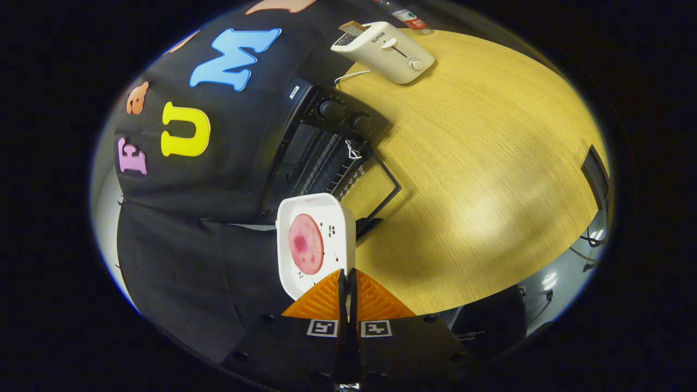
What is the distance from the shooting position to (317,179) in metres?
0.397

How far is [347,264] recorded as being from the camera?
5.32 inches

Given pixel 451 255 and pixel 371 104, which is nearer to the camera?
pixel 451 255

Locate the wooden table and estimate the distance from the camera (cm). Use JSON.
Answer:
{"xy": [479, 179], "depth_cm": 19.7}

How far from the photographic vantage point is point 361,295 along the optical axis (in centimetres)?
10.0

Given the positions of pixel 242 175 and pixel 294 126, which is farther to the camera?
pixel 242 175

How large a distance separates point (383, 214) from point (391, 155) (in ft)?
0.440

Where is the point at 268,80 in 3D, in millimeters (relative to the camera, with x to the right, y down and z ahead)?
(-328, -521, 457)

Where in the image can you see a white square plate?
[336, 218]

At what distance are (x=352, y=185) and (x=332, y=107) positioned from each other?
0.692 ft

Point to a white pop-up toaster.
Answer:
[387,53]

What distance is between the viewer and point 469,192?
0.685 ft

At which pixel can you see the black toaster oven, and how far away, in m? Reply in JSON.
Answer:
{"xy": [326, 147], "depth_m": 0.354}

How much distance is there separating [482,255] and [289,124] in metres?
0.358

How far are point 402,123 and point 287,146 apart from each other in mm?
225

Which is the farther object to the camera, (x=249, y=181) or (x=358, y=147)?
(x=249, y=181)

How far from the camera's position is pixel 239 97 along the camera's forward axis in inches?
18.17

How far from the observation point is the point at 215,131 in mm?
521

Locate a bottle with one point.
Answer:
[407,16]

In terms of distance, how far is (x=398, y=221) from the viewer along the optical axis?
305 millimetres

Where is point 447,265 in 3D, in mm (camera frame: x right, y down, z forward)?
(139, 114, 213)

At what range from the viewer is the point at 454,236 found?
0.712ft
